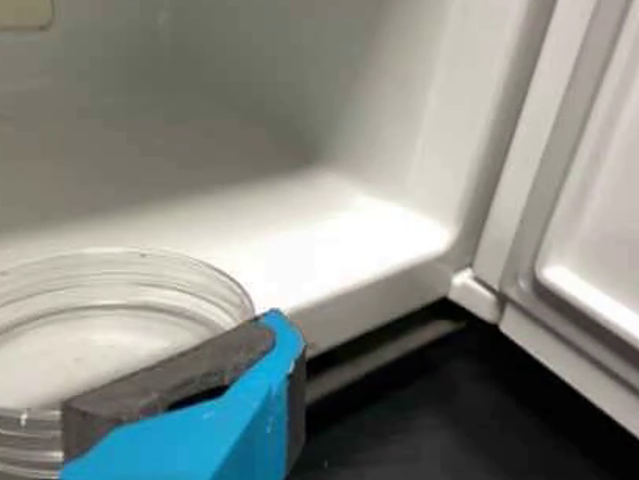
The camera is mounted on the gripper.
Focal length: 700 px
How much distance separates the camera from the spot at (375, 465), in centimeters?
28.2 cm
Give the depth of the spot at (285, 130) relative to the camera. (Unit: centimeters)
38.9 cm
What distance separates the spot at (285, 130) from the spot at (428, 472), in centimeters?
19.6 cm
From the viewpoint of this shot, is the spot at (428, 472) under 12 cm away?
no
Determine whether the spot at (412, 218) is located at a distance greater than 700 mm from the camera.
no
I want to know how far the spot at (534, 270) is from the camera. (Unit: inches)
11.7 in
